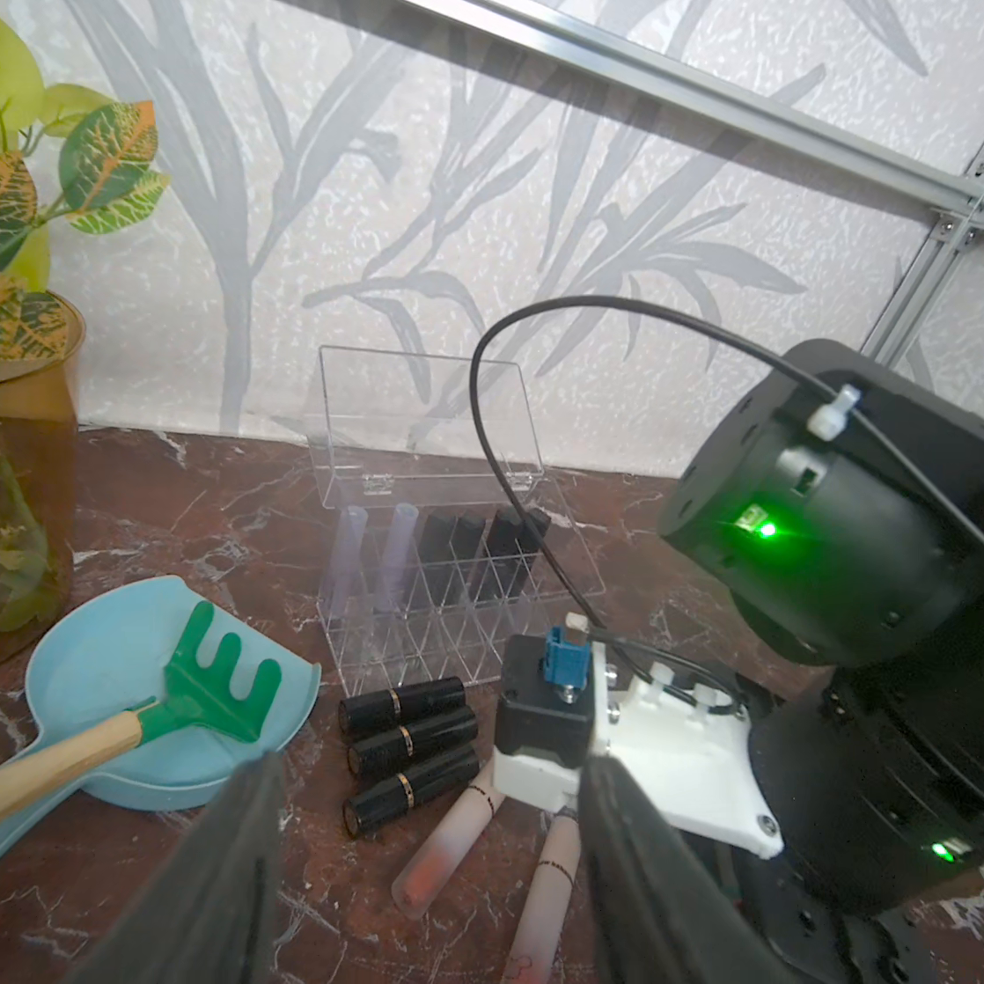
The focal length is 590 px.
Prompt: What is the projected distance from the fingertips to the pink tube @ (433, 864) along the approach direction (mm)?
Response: 109

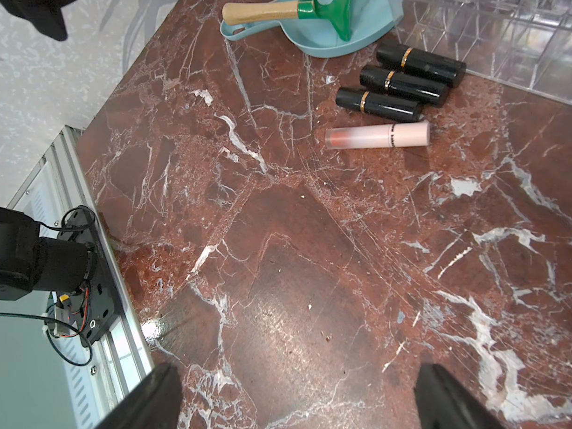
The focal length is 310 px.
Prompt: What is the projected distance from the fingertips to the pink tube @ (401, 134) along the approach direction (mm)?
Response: 196

